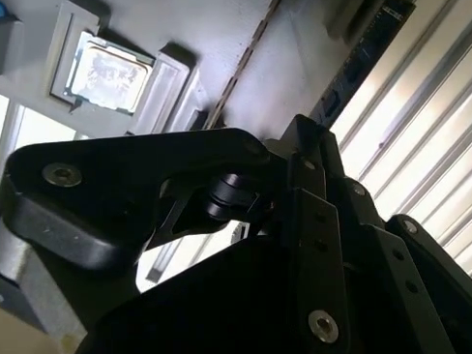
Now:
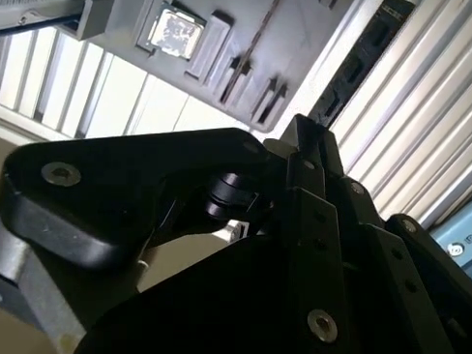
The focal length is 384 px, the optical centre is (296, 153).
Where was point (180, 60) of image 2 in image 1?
[119, 115]
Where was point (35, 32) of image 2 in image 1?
out of view
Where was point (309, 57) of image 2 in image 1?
hidden
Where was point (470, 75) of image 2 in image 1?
out of view
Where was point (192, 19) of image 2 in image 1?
[133, 57]
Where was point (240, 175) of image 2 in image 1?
on the gripper
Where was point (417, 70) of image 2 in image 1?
[469, 127]
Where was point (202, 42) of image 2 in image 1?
[150, 89]
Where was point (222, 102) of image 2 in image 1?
hidden
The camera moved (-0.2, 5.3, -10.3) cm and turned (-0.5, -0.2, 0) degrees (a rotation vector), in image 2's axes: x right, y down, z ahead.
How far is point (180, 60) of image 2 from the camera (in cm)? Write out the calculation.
Same point in image 1: (119, 115)
Lens distortion: small
Corrected for the turn = (119, 115) rotated by (0.5, 0.2, 0) degrees = (120, 112)
Shift in x = 120 - 180 = -60 px
Pixels from centre = 120 - 296 = -176 px
Depth = (focal length * move right - pixels from centre * move ahead) / shift = (384 * (-0.2) - (-176) * (-10.3)) / (-60) = (-76.8 - 1812.8) / (-60) = -1889.6 / (-60) = 31.5 cm
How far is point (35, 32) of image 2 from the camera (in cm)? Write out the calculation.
Same point in image 1: out of view, so can't triangulate
Depth: about 31.5 cm
